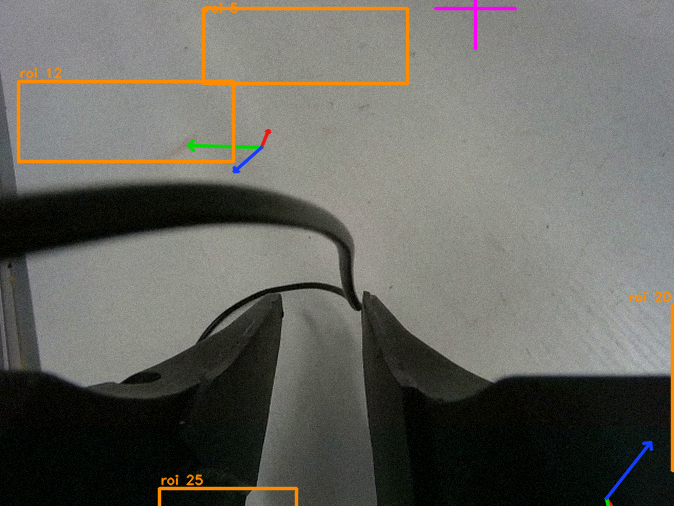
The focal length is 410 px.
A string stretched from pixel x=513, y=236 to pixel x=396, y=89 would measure 10.5 cm.
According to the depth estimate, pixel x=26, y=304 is 21.4 cm from the camera.
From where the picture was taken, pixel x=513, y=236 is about 17.5 cm away.
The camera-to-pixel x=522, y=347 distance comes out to 15.6 cm.
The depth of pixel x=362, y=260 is 18.5 cm.
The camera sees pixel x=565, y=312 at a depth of 15.8 cm.
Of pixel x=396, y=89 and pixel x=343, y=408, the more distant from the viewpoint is pixel x=396, y=89.
